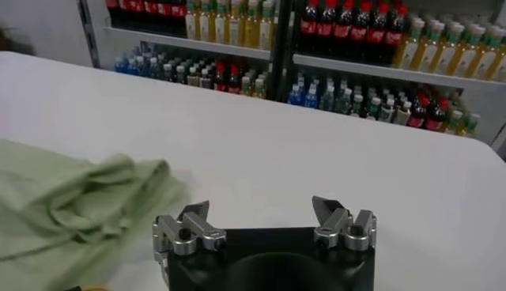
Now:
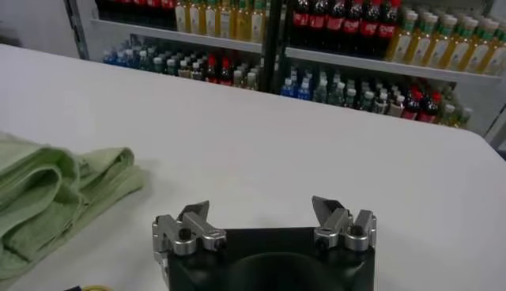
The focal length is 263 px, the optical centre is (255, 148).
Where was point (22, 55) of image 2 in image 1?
[43, 65]
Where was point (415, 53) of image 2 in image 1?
[422, 60]
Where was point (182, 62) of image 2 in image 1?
[191, 69]
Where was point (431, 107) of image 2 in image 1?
[438, 113]
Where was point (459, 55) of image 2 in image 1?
[466, 62]
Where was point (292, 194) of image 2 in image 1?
[303, 199]
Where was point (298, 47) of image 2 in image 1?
[305, 54]
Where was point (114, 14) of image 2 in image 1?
[125, 22]
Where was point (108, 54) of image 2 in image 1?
[120, 61]
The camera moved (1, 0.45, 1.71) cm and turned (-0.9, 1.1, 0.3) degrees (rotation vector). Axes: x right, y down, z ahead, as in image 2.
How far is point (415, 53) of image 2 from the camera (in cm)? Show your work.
Same point in image 1: (422, 60)
Lens distortion: small
With the camera's turn undone = (422, 60) rotated by (0.9, -1.1, -0.3) degrees = (415, 56)
Parallax in y = 56 − 53 = 3 px, too small to triangulate
Depth by eye ≈ 108.9 cm
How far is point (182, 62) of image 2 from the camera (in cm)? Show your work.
Same point in image 1: (191, 69)
Lens distortion: small
With the camera's turn undone = (191, 69) rotated by (0.9, -1.1, -0.3) degrees = (185, 64)
Parallax in x = 185 − 182 = 3 px, too small to triangulate
Depth by eye ≈ 134.2 cm
